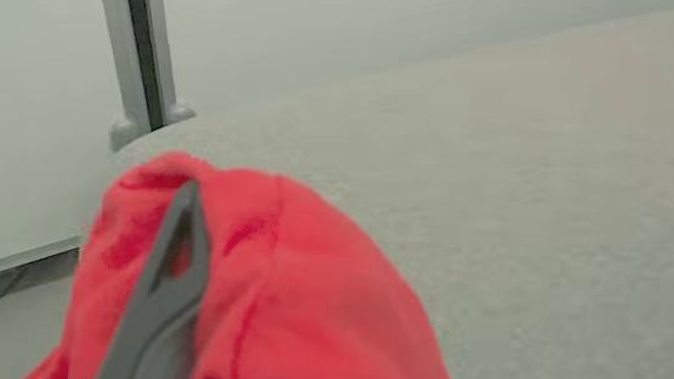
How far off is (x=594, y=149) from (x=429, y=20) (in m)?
0.558

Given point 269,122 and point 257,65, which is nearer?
point 269,122

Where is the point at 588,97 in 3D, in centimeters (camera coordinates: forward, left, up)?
(52.2, -19.5, 7.4)

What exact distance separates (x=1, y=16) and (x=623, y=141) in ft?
2.071

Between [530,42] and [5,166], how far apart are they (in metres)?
0.642

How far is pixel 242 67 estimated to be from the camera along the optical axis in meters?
0.840

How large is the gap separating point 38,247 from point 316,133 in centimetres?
53.5

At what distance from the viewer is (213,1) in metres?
0.771

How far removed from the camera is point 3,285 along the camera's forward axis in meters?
0.843

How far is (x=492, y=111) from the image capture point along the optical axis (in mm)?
506

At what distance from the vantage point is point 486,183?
417 mm

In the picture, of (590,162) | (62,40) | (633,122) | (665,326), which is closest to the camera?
(665,326)

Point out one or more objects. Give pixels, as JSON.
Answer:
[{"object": "garment", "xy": [304, 314]}]

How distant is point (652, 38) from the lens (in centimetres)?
63.0

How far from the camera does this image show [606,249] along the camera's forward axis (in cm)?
36.2

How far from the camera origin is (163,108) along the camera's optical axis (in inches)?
31.99

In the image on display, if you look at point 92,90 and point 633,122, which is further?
point 92,90

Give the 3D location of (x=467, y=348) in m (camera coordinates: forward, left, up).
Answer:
(0.305, -0.060, -0.075)
